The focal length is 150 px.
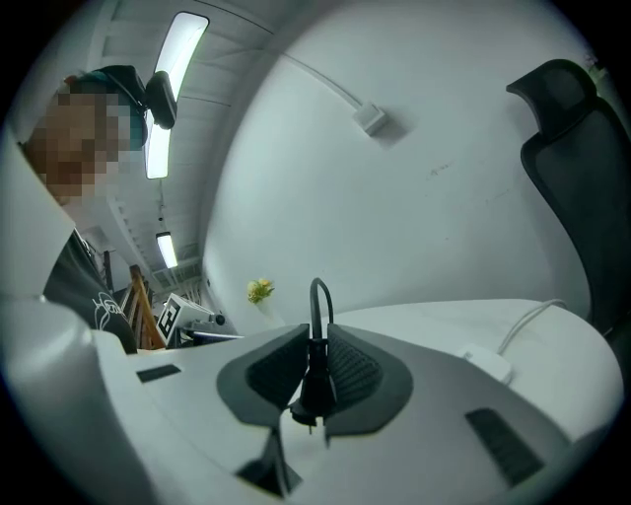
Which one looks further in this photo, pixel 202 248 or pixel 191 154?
pixel 202 248

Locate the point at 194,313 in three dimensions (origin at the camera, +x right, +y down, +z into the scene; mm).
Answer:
(-181, 92, 177)

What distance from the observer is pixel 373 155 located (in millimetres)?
445

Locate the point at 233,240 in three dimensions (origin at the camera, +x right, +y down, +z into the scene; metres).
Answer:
(-0.808, -0.112, 1.350)

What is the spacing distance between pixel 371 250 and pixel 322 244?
0.746ft

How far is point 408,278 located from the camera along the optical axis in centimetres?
47.5

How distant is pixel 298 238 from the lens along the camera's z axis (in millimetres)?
775

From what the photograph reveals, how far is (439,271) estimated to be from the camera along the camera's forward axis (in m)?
0.402

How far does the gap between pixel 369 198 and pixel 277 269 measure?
2.367ft

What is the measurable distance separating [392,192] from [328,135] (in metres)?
0.357

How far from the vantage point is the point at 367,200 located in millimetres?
507

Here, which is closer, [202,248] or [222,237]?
[222,237]

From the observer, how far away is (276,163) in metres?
0.744

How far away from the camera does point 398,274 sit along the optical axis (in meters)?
0.496

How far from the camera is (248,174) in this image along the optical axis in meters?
0.935

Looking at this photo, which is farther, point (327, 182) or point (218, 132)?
point (218, 132)

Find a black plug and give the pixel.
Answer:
(314, 380)

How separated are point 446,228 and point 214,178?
6.551 ft
